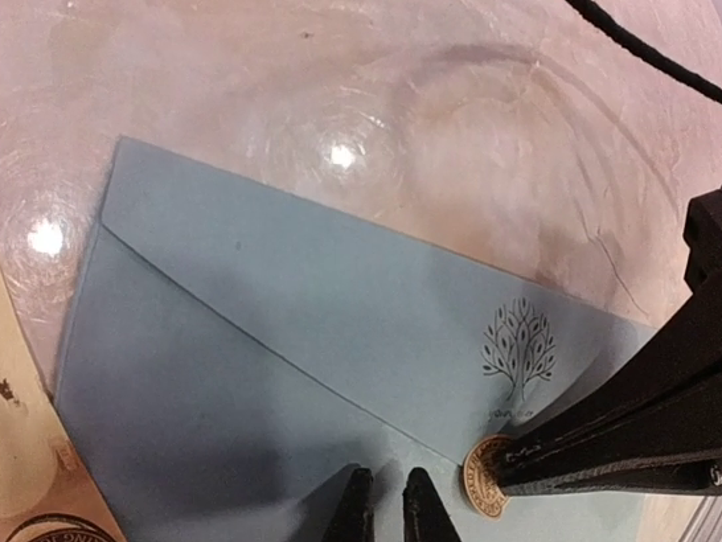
In this picture, how far from the camera is pixel [156, 115] (cm)? Format: JSON
Answer: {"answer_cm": 8.4}
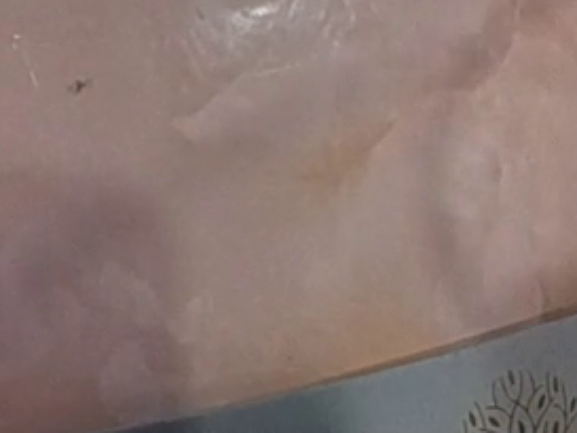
In this picture, how far from the camera is pixel [15, 70] (cm)? Format: JSON
Answer: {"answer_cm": 9.1}
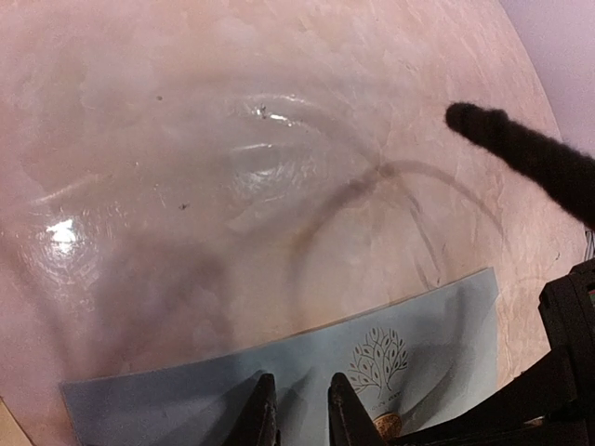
In this picture, how far from the camera is pixel [365, 242] (cm)? Format: JSON
Answer: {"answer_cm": 13.0}
